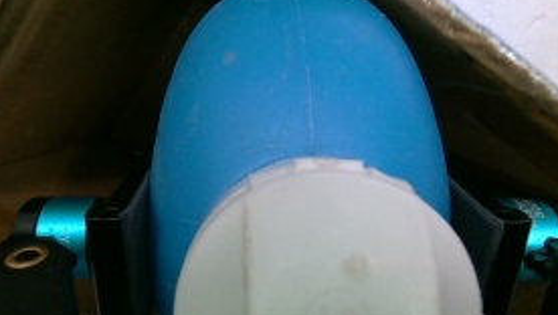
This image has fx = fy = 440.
how much further back is the spot at pixel (37, 184) compared to the spot at pixel (102, 225)
I need it in cm. Leave out the unit. Answer: 6.5
what's the gap in depth from the white cap at pixel (326, 291) to the spot at pixel (170, 231)
I need it in cm. Leave out the unit. Answer: 2.4
What distance is the spot at pixel (102, 134) from the camera at in cm? Leave out the unit. Answer: 22.2
Is the spot at pixel (304, 303) nearer to the camera than the spot at pixel (41, 221), or the other way round? Answer: spot at pixel (304, 303)
How far do you reckon the spot at pixel (102, 134) is from the white cap at pixel (326, 291) in cm? Leave out the unit. Answer: 19.5
Tell me the distance from the camera to the spot at pixel (25, 221). I need it in cm. Leave out the unit. Answer: 7.6
